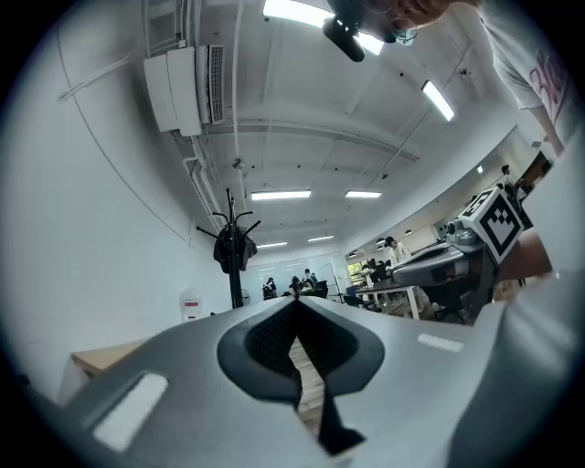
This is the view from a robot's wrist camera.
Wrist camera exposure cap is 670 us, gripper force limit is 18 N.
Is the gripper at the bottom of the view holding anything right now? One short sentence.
No, there's nothing between its black fingers.
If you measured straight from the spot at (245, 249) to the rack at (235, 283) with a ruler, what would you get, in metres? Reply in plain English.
It's about 0.19 m.
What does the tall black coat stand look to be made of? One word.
Metal
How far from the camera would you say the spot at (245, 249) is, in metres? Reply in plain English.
Somewhere near 0.72 m.
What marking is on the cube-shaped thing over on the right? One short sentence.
It has a black and white square-grid fiducial marker on it.
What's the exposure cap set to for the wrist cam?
670 us
